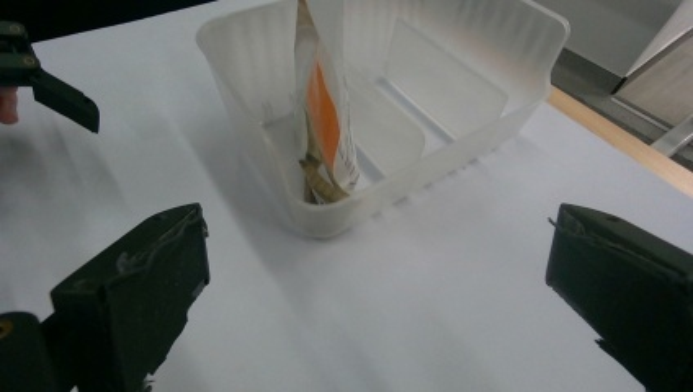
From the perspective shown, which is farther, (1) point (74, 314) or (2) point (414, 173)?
(2) point (414, 173)

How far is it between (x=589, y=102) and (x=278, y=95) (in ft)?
4.86

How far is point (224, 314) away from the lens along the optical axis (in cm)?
20.7

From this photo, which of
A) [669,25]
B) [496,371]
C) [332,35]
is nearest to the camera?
[332,35]

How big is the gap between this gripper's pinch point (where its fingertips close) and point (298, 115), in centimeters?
11.6

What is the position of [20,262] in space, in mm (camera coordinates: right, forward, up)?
(-203, 220, -41)

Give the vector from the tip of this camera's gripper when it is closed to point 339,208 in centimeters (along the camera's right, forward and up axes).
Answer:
(-1.2, 8.9, 0.2)

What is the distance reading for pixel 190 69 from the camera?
1.128 ft

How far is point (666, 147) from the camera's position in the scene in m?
1.19

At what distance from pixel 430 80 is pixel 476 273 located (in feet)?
0.54

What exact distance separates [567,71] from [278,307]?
1689mm

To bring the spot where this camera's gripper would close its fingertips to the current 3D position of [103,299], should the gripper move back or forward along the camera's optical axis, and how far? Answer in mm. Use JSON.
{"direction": "back", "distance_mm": 57}

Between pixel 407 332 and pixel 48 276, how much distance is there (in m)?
0.22

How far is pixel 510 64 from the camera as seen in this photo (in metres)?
0.29

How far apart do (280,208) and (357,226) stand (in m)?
0.06

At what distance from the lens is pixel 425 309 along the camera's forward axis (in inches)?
8.41

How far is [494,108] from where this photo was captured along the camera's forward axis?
25.8 cm

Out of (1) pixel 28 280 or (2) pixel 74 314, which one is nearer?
(2) pixel 74 314

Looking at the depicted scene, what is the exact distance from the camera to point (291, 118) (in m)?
0.31

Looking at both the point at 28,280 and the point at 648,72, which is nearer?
the point at 28,280

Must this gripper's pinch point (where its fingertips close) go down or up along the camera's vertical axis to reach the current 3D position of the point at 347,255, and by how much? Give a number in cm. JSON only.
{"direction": "down", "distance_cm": 3.0}

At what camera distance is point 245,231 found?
0.787 feet

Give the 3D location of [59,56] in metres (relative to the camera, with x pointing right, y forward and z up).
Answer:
(-0.281, 0.347, 0.139)

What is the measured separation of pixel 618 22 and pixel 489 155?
4.724ft

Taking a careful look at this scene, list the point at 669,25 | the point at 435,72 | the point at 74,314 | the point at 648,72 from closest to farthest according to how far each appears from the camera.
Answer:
the point at 74,314
the point at 435,72
the point at 669,25
the point at 648,72

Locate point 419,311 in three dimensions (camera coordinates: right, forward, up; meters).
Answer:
(0.045, 0.213, -0.069)

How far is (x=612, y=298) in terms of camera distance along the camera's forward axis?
69mm
